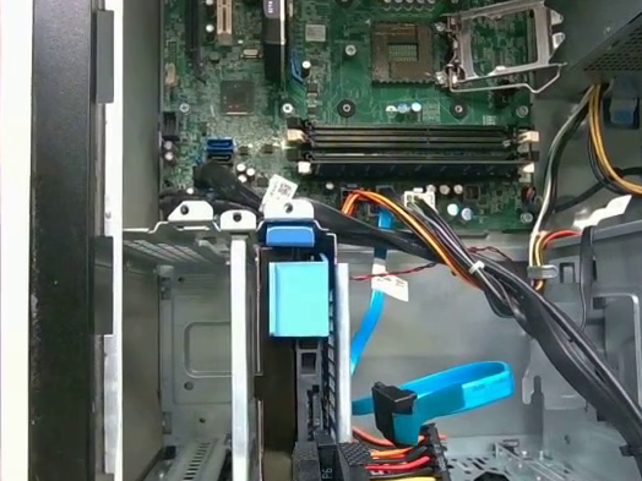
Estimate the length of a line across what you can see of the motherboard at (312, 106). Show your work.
True size ≈ 24.1 cm
Edge pixels: (163, 106), (529, 106)
Size in pixels = 529 - 163 = 366 px
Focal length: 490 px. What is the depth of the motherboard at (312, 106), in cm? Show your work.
Distance from the camera = focal length × true size / size in pixels = 490 × 24.1 / 366 = 32.3 cm
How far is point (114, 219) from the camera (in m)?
0.16
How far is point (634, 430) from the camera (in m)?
0.20
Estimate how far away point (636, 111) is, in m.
0.34
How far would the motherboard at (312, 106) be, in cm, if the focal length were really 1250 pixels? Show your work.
Distance from the camera = focal length × true size / size in pixels = 1250 × 24.1 / 366 = 82.3 cm
